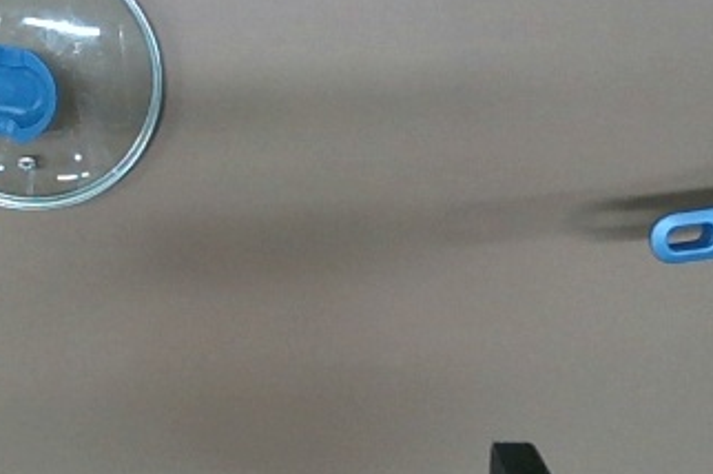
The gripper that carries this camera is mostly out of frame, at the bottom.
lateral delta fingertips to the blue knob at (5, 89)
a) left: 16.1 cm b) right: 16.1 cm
a) left: 16.1 cm
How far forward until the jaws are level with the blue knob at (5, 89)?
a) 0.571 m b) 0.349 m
b) 0.349 m
